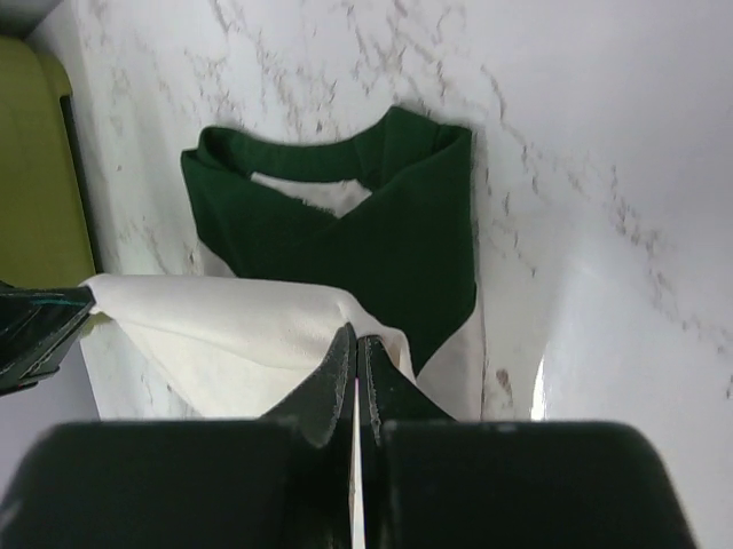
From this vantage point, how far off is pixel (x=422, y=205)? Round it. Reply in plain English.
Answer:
In this image, the depth of pixel (x=422, y=205) is roughly 22 centimeters.
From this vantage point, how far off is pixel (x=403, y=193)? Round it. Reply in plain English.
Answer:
In this image, the depth of pixel (x=403, y=193) is roughly 23 centimeters.
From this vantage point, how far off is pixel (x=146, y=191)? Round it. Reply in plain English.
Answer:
In this image, the depth of pixel (x=146, y=191) is roughly 44 centimeters.
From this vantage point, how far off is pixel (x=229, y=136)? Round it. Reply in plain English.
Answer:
In this image, the depth of pixel (x=229, y=136) is roughly 32 centimeters.
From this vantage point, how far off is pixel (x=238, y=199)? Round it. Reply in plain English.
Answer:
In this image, the depth of pixel (x=238, y=199) is roughly 33 centimeters.
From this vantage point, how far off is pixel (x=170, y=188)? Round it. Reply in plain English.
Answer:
In this image, the depth of pixel (x=170, y=188) is roughly 40 centimeters.
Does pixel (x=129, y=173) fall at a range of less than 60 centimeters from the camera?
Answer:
yep
